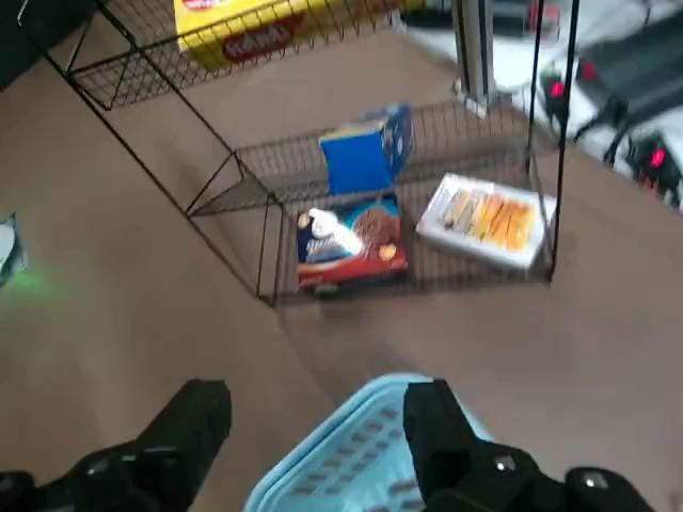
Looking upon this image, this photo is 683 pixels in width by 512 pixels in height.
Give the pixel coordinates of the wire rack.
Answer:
(267,187)

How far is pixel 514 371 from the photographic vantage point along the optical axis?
0.505 meters

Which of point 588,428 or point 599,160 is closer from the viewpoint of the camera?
point 588,428

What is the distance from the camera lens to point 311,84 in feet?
2.741

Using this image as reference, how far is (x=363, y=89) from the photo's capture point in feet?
2.561

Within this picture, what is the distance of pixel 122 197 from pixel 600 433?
941 millimetres

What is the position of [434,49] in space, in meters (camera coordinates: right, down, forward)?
(0.168, -0.393, 0.763)

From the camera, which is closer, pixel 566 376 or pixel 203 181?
pixel 566 376

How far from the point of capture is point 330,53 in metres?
0.853

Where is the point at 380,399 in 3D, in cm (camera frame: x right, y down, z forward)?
(3.3, 12.7, 37.7)

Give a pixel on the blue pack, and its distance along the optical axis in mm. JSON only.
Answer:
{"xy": [368, 149], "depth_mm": 358}

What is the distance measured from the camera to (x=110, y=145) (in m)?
0.986

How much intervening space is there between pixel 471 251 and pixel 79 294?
75.0 cm

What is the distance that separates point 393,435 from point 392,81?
23.98 inches

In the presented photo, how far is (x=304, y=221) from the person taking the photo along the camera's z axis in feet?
2.042

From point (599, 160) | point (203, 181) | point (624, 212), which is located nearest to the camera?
point (624, 212)

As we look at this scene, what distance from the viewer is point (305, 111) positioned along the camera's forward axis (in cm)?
80.9

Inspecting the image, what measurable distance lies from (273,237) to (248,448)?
1.087 ft

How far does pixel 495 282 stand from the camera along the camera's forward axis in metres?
0.555
